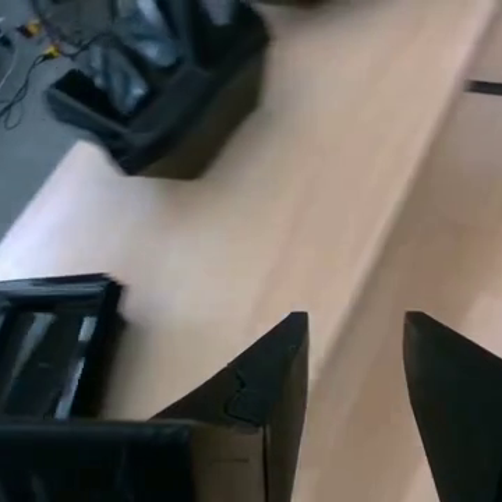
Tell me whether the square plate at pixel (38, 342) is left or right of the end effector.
Pretty sure it's left.
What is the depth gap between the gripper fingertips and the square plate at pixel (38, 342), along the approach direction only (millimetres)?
60 millimetres along the approach axis.
